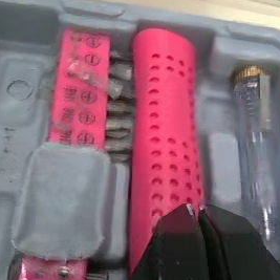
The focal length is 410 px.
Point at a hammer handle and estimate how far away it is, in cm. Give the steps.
Pixel: (163, 130)
Edge pixels: (132, 149), (200, 151)
Apparent span = sqrt((200 - 132)^2 + (151 - 149)^2) = 68 px
True span: about 2.1 cm
Depth = focal length * true span / apparent span = 410 * 2.1 / 68 = 12.7 cm
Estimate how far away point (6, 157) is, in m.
0.120
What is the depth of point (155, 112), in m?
0.124
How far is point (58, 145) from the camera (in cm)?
11.2
